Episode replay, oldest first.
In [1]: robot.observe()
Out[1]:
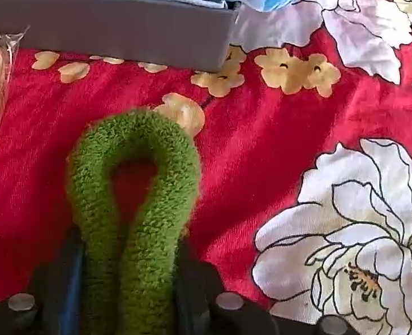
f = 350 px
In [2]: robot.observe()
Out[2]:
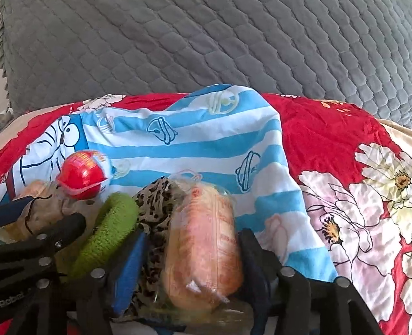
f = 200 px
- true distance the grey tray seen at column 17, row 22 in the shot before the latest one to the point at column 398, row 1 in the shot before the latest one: 10.4 inches.
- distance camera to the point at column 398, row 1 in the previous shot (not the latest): 8.7 inches.
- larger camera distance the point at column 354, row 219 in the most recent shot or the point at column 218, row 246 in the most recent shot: The point at column 354, row 219 in the most recent shot.
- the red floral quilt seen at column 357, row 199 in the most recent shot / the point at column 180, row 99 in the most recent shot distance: 9.2 inches.
